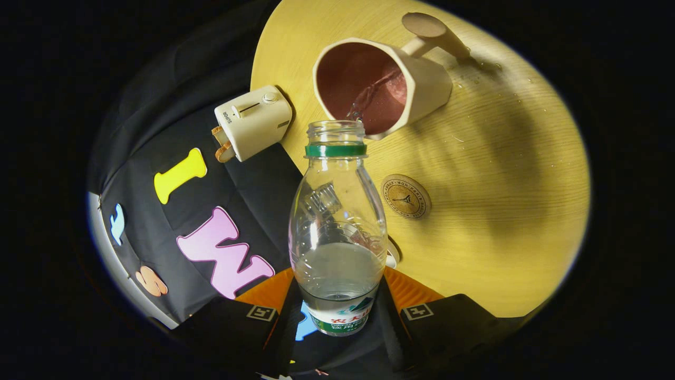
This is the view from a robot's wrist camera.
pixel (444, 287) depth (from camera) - 36.9 cm
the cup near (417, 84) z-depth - 6.3 cm
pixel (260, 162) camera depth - 61.7 cm
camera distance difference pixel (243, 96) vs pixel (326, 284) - 19.6 cm
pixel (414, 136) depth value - 18.5 cm
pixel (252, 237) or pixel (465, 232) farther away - pixel (252, 237)
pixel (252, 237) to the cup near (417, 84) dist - 66.3 cm
